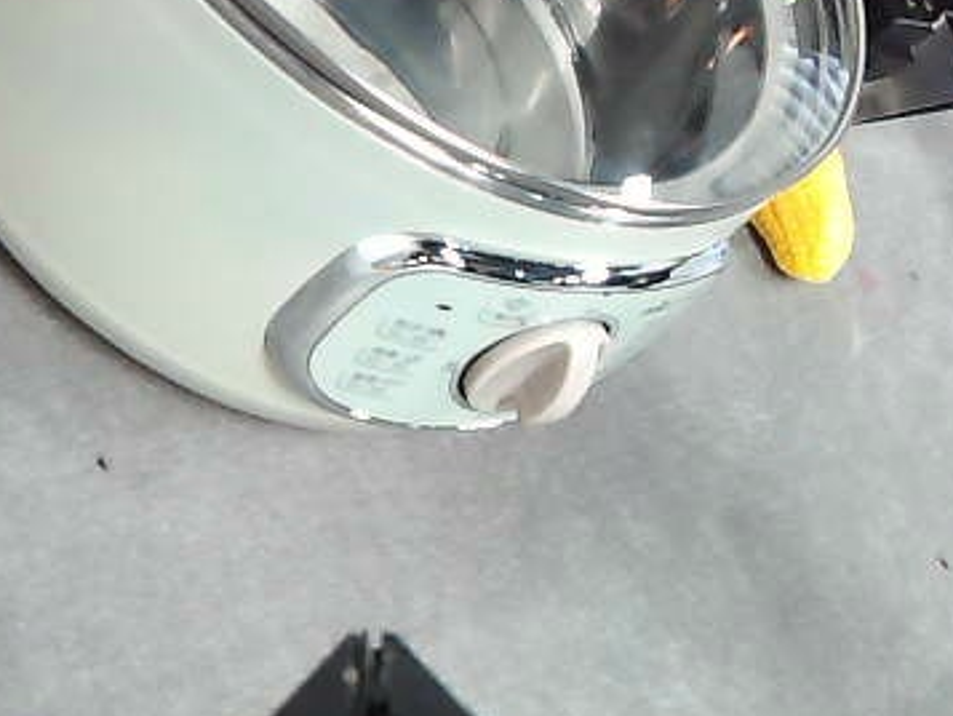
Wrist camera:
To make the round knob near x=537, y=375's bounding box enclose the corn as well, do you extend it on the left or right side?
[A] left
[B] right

[B] right

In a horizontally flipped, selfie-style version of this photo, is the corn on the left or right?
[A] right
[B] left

[B] left

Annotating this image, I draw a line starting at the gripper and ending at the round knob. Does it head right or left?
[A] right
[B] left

[A] right

